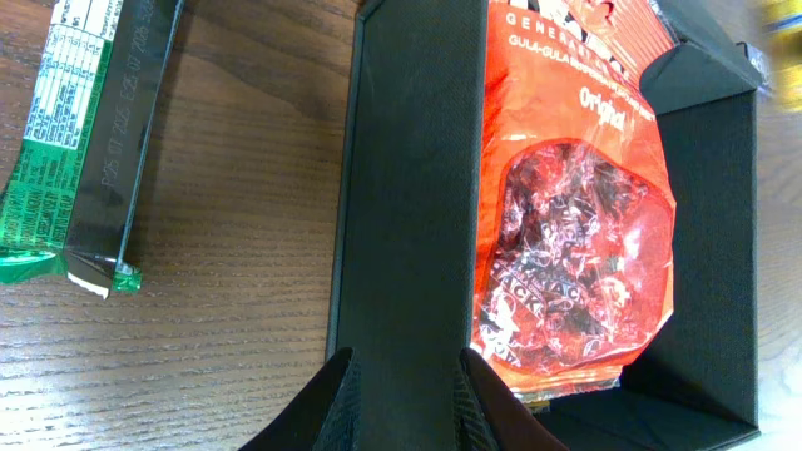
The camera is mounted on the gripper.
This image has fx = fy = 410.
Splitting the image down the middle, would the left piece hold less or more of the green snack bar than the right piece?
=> More
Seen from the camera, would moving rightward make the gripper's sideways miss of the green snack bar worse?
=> Yes
